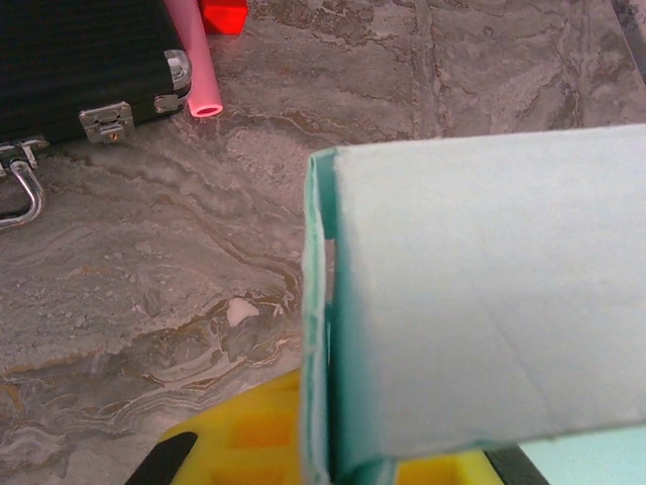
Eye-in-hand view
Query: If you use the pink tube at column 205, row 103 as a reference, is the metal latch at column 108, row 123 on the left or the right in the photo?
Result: left
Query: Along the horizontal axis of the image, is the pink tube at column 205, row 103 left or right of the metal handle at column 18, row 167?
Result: right
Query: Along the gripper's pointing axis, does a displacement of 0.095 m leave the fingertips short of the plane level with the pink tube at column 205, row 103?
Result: yep
